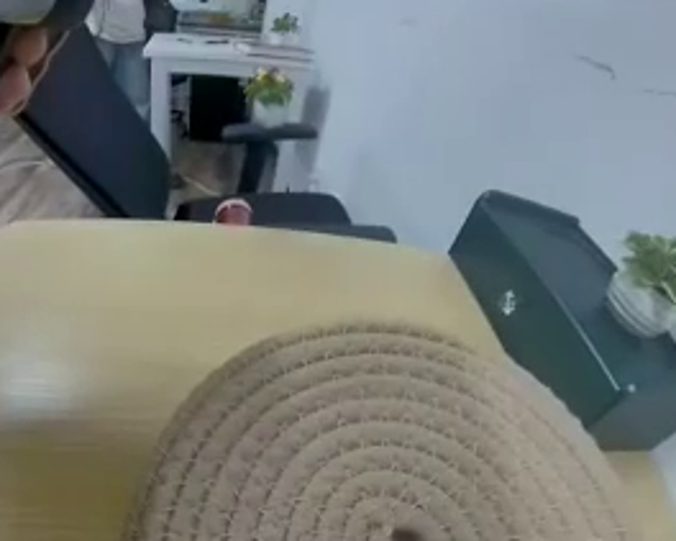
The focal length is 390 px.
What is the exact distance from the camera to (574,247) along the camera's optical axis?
39.1cm

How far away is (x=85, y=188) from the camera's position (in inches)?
20.31

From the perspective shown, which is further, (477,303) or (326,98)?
(326,98)

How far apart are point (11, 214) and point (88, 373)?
1.67 meters

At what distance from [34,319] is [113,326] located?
0.203 feet

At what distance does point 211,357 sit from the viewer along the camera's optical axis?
0.24m

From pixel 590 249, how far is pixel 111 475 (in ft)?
1.55

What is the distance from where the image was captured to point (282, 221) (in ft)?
3.03

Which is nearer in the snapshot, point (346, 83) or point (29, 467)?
point (29, 467)

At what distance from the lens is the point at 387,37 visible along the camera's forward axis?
94.6 cm

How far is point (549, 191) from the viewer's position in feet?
1.58

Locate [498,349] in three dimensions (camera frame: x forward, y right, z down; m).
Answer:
(0.336, 0.142, 0.064)

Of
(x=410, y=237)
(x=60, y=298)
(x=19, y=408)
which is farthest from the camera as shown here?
(x=410, y=237)

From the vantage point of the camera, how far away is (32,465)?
0.15 m

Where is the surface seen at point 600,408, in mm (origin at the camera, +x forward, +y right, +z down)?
(240, 184, 82)

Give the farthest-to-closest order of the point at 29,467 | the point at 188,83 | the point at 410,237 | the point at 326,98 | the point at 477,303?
1. the point at 188,83
2. the point at 326,98
3. the point at 410,237
4. the point at 477,303
5. the point at 29,467

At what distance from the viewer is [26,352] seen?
20.2cm

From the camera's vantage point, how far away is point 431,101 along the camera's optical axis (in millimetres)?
758

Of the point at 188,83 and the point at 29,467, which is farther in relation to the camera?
the point at 188,83

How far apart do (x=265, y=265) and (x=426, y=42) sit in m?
0.68

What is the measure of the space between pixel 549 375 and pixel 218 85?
2197 millimetres

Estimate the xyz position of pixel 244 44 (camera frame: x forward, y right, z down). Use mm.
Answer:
(1336, -292, -808)

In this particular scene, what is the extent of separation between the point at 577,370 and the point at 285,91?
0.88 m
